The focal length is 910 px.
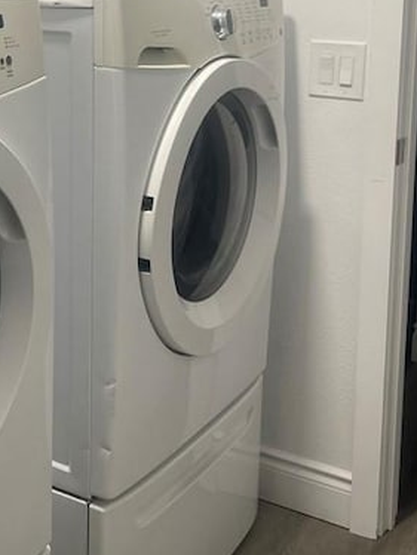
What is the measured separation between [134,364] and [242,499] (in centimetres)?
69

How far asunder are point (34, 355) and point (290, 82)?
1.06 meters

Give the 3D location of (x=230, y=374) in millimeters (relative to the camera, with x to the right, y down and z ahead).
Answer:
(44, 201, 1994)

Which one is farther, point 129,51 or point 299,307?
point 299,307

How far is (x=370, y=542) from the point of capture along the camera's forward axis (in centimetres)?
233

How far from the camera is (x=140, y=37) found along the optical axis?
1.47 m

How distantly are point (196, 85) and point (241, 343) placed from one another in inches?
24.6

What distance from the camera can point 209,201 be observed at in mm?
1913

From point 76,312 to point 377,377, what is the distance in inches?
35.5

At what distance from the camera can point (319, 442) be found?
2.36 meters

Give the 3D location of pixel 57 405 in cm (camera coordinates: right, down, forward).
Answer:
(-27, 23, 168)

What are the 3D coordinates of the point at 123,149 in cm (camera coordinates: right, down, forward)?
(-14, -21, 150)

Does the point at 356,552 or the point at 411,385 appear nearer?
the point at 356,552

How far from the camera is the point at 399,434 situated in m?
2.33

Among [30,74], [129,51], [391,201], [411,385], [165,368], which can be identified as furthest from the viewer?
[411,385]

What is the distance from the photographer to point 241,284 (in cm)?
194

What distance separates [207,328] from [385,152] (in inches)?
23.5

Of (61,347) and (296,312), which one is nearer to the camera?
(61,347)

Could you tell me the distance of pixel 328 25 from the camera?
204 cm

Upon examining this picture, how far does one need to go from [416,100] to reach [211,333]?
29.2 inches

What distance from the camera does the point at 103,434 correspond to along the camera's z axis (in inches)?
64.9

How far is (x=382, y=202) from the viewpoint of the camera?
2.09m

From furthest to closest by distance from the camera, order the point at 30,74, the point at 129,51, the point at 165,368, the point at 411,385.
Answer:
the point at 411,385, the point at 165,368, the point at 129,51, the point at 30,74
